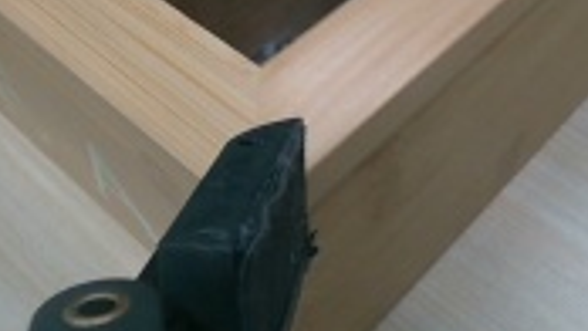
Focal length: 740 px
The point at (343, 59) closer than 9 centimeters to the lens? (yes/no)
No.
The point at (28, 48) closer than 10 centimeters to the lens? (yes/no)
No.
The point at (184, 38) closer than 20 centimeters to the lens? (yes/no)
Yes.
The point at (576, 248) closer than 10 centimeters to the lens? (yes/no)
No.
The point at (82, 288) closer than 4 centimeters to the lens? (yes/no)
No.
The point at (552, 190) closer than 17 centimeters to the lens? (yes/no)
No.
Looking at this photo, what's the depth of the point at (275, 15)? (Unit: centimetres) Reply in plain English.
Looks like 22.2 centimeters.
